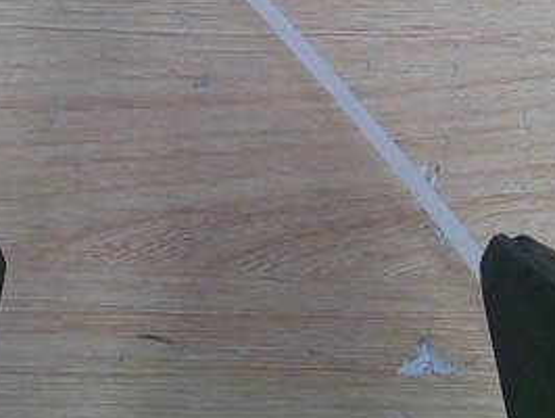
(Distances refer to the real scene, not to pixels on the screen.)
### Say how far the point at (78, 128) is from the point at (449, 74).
9.2 centimetres

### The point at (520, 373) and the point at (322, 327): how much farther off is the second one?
5.3 centimetres

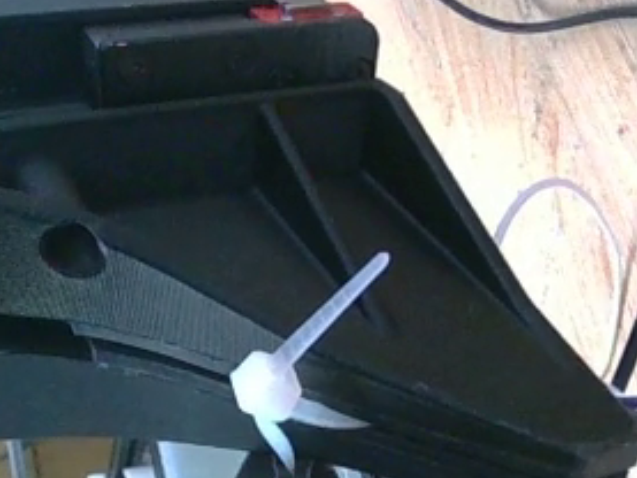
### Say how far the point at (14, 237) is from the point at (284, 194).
4.4 centimetres

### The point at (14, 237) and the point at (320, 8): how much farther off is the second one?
3.7 centimetres

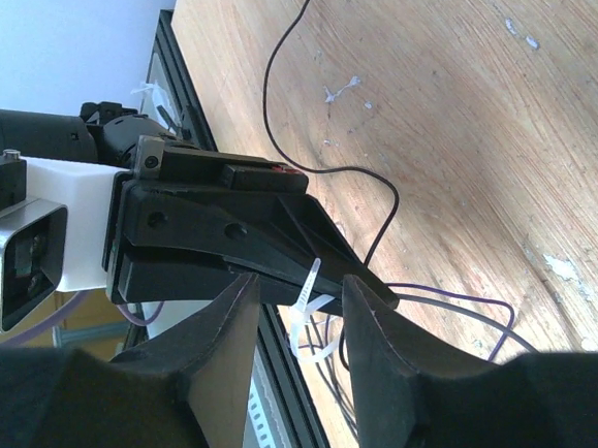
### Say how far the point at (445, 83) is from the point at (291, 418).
32.2 centimetres

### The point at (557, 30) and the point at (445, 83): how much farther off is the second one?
5.0 centimetres

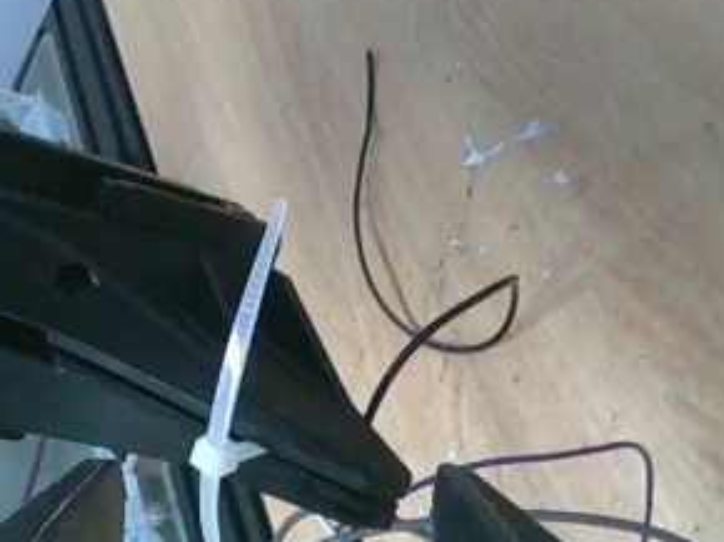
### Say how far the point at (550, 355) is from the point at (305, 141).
18.7 centimetres

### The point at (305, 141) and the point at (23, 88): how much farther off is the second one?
30.9 centimetres

